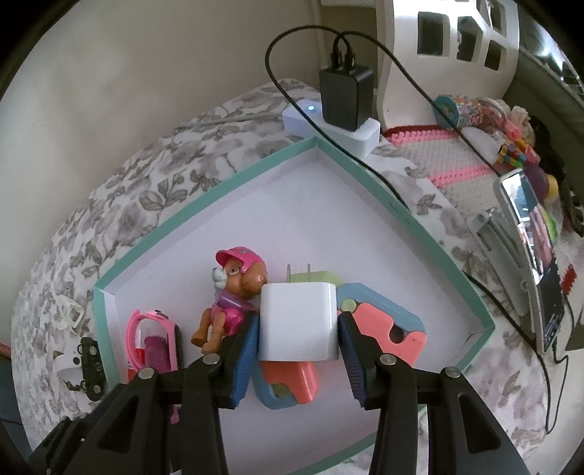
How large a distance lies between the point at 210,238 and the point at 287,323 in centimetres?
13.0

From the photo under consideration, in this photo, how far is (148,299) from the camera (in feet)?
0.60

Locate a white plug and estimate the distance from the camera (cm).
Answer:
(298, 319), 10.5 cm

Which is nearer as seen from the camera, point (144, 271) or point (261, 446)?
point (261, 446)

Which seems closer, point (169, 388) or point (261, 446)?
point (169, 388)

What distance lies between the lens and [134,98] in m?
0.26

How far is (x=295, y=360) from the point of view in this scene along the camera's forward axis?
3.88 inches

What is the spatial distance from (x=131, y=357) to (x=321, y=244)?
0.601ft

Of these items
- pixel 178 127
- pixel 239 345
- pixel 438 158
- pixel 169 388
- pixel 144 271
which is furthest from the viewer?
pixel 178 127

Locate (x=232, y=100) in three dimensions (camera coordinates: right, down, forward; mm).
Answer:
(-119, -294, 334)

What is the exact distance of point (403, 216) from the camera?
156mm

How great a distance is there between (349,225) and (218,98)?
15.97 inches

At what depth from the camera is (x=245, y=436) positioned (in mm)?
124

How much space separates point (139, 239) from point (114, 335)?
0.385 feet

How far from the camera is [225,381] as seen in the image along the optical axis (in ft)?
0.23

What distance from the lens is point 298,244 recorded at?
18.2 centimetres

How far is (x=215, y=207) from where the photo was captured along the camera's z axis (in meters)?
0.20

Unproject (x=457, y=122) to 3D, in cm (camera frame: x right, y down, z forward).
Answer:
(22.5, -18.8, 21.0)
